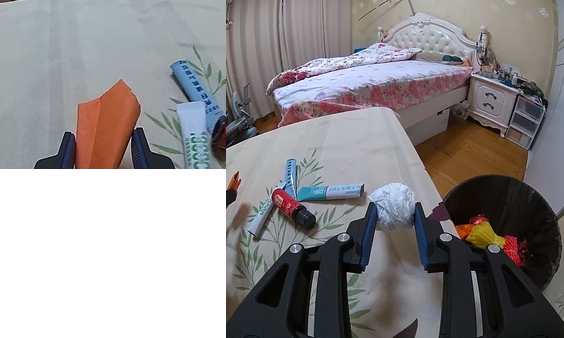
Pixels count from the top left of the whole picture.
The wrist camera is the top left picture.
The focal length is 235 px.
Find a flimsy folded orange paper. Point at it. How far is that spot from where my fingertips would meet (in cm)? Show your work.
Where the fingertips would meet: pixel (102, 141), depth ≈ 13.1 cm
Flimsy folded orange paper: pixel (105, 139), depth ≈ 11.4 cm
Forward = object depth − fingertip depth = 11.4 − 13.1 = -1.7 cm
Right of the fingertips ≈ 0.2 cm
Down from the fingertips ≈ -0.6 cm
Total distance = √(forward² + right² + down²) = √((-1.7)² + 0.2² + (-0.6)²) = 1.8 cm
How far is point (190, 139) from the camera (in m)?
0.155
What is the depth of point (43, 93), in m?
0.194
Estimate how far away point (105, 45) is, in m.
0.243
